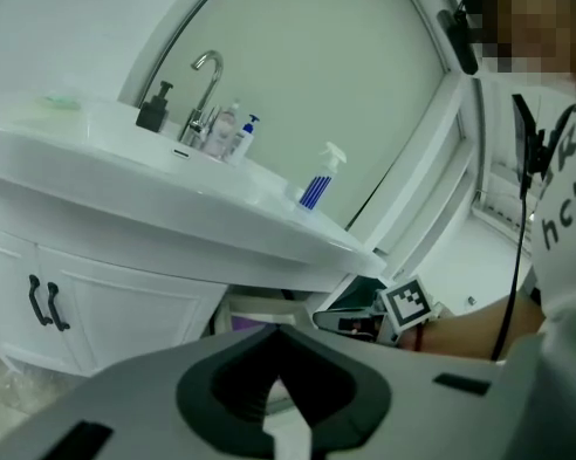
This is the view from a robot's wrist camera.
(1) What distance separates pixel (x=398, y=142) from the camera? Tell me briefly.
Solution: The depth is 1.203m.
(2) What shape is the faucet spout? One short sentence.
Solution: The spout is a curved gooseneck that hooks over at the top.
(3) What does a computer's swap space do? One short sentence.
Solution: It uses disk storage to hold memory pages when RAM runs low.
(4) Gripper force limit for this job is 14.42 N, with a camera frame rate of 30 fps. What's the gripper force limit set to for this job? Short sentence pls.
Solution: The gripper force limit is 14.42 N.
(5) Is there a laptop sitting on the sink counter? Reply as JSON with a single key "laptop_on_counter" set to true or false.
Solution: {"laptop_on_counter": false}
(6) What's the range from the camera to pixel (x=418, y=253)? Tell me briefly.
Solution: About 2.508m.
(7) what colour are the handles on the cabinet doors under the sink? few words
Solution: Black or very dark.
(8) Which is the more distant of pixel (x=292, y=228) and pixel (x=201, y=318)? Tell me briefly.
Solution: That would be pixel (x=201, y=318).
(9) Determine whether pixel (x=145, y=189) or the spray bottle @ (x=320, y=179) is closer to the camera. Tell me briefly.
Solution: It looks like pixel (x=145, y=189) is nearer.
